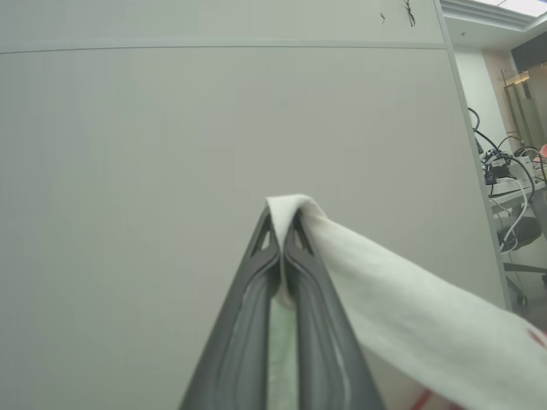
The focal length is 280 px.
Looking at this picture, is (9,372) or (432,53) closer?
(9,372)

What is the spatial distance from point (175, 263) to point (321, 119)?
0.41m

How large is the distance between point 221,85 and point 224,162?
15.4cm

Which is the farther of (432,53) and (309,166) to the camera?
(432,53)

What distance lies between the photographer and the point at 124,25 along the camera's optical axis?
498 millimetres

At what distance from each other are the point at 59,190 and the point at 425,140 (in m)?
0.78

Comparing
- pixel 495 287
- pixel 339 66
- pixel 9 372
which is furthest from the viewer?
pixel 495 287

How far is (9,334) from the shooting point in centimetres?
38.5

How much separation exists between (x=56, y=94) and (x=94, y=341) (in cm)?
40.1

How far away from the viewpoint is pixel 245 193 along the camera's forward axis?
0.52 metres

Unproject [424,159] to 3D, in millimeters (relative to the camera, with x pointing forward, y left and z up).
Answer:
(676, -369, 111)

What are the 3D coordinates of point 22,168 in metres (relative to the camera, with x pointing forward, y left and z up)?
(0.406, 0.384, 0.055)

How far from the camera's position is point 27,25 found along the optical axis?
45.0cm

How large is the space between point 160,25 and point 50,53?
19.9 cm

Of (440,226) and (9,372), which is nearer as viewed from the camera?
(9,372)

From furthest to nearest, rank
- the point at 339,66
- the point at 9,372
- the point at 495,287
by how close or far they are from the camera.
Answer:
the point at 495,287, the point at 339,66, the point at 9,372

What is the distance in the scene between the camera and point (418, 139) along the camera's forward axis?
0.68 meters

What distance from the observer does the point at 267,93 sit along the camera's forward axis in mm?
560

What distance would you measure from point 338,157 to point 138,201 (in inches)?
15.73

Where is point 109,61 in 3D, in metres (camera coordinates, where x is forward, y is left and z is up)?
(0.473, 0.291, 0.256)

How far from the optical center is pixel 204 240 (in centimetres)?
48.6

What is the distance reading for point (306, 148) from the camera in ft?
1.88

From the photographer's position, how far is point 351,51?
25.71 inches
